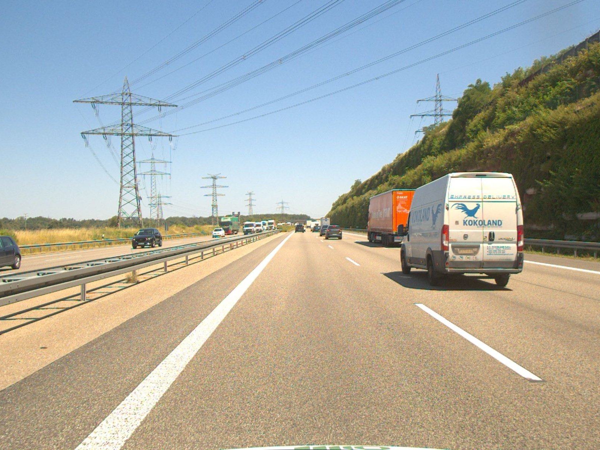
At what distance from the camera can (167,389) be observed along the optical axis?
226 inches

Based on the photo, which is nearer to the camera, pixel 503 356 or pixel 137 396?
pixel 137 396

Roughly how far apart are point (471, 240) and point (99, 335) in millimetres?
8164

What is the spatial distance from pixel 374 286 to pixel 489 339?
737cm

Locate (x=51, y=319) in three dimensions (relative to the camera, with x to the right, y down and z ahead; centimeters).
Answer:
(-420, 152, 1035)

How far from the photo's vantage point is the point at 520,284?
14479 millimetres

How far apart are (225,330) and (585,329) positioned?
5.38 metres

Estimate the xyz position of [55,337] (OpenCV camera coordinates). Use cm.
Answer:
(-339, 149, 847)

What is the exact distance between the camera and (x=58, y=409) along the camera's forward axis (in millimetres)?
5113

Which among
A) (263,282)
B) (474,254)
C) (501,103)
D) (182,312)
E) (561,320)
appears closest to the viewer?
(561,320)

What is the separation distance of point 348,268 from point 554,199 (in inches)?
888

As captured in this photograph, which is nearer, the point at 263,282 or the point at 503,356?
the point at 503,356

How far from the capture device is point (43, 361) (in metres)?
6.89

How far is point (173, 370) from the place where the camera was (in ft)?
21.1

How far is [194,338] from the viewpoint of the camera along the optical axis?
27.2 feet

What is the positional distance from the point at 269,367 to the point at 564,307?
728cm

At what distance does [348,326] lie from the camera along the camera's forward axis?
9358mm

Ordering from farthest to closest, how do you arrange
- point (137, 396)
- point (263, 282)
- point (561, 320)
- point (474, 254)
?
point (263, 282)
point (474, 254)
point (561, 320)
point (137, 396)

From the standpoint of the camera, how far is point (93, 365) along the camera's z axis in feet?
22.0

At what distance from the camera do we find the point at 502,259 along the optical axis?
13.3 meters

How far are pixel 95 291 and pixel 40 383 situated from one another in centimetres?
931

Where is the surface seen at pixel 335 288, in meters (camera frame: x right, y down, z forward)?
(0.88, 1.50, 14.97)
